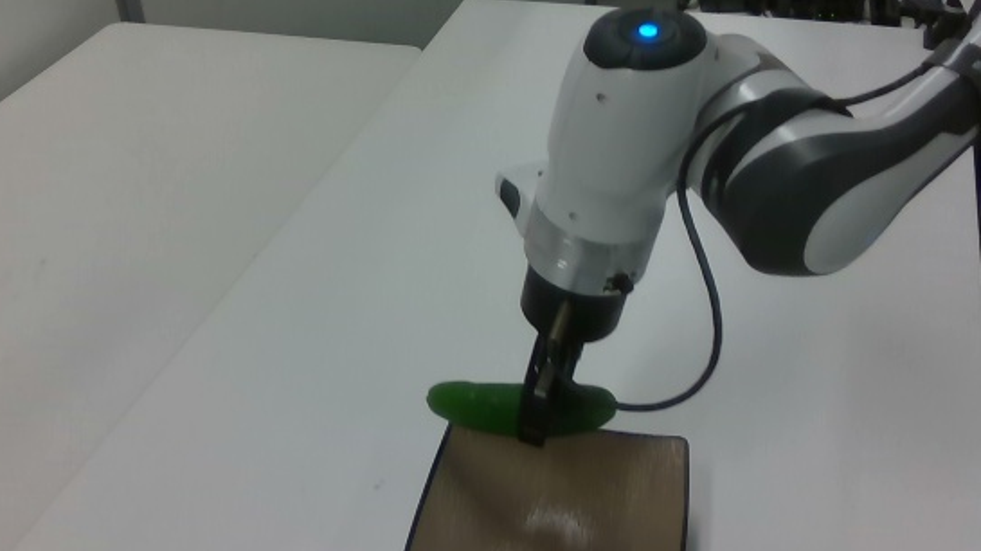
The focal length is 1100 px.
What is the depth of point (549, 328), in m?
0.781
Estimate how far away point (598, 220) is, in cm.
70.2
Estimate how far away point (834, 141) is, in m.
0.642
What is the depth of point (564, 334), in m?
0.779
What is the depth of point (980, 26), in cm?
65.4
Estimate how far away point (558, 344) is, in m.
0.787
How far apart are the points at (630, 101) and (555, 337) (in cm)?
20.3
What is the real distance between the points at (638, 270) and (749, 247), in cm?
9.0
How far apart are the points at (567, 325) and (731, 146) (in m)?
0.173
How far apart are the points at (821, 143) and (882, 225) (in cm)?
6.8
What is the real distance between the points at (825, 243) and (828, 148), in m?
0.056
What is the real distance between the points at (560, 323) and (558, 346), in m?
0.023
